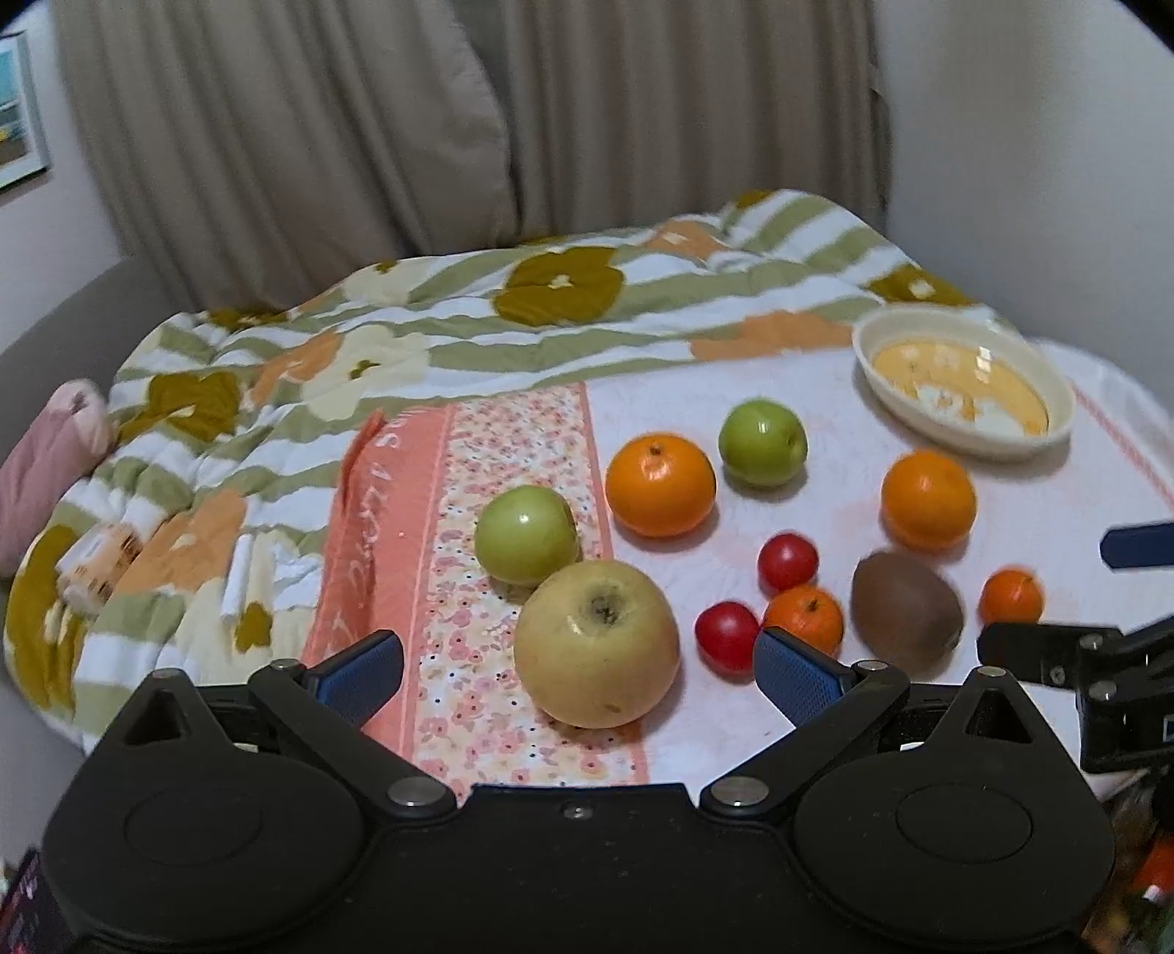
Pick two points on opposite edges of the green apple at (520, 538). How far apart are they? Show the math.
Actual size ~ 5.5 cm
Endpoints: (480, 566), (569, 506)
Size in the image = sqrt((569 - 480)**2 + (566 - 506)**2) = 107 px
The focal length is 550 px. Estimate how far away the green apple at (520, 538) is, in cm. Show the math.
Depth = focal length * actual size / size in the image = 550 * 5.5 / 107 = 28.3 cm
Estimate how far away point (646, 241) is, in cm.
113.7
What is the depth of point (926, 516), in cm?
24.6
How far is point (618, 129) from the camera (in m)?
1.137
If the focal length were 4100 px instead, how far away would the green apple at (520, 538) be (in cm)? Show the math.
Depth = focal length * actual size / size in the image = 4100 * 5.5 / 107 = 210.7 cm
